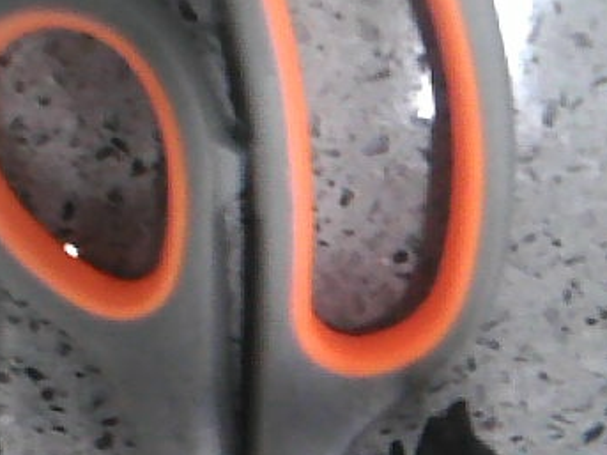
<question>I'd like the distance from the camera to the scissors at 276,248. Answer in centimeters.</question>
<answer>11.7 cm</answer>
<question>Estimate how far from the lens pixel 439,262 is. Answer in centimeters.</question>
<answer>12.9 cm</answer>
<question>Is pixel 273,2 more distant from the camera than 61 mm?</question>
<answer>Yes</answer>
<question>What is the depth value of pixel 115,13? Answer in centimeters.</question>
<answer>10.7 cm</answer>
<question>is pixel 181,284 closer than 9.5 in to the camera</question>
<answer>Yes</answer>
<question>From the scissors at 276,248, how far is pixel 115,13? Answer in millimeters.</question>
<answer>37 mm</answer>
